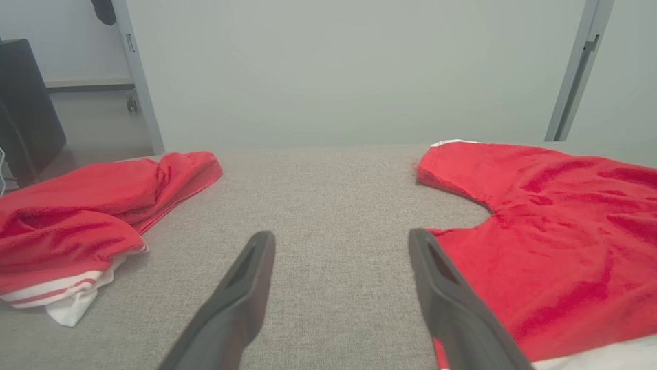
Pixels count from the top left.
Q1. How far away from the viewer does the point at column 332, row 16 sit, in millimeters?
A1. Around 698 mm

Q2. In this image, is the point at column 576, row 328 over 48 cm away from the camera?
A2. No

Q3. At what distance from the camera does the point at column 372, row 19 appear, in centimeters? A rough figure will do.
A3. Around 70 cm

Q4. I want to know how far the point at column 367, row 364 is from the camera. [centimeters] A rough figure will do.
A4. Around 21 cm

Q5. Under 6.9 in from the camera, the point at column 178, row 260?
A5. No

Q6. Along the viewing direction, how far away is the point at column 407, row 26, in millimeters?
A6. Around 707 mm

